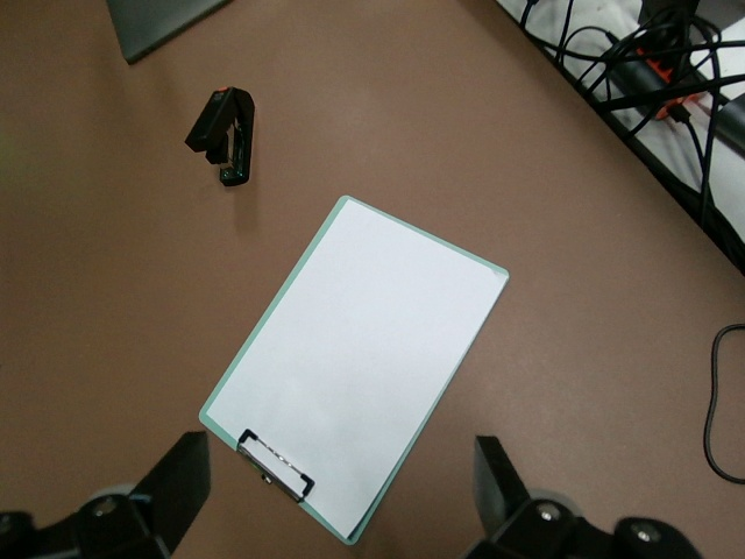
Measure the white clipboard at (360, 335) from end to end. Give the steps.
True size ≈ 30.4 cm
Endpoints: (275, 482), (421, 231)
Size in pixels = √((421 − 275)² + (482 − 231)²) = 290 px
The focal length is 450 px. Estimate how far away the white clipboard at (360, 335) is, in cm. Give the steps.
Depth = focal length × true size ÷ size in pixels = 450 × 30.4 ÷ 290 = 47.2 cm
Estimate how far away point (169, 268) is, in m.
0.58
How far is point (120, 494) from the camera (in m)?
0.11
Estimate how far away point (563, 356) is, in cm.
42.4
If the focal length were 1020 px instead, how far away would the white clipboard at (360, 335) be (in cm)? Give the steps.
Depth = focal length × true size ÷ size in pixels = 1020 × 30.4 ÷ 290 = 106.9 cm
